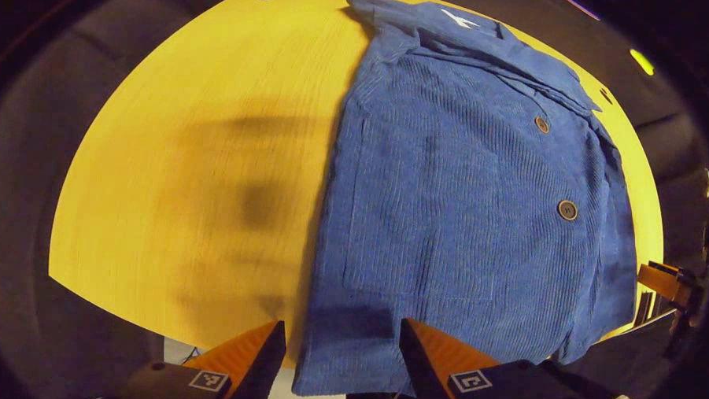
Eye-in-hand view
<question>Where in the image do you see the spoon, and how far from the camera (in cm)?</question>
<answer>no spoon in this image</answer>
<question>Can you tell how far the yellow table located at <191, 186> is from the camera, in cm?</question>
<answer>around 14.9 cm</answer>
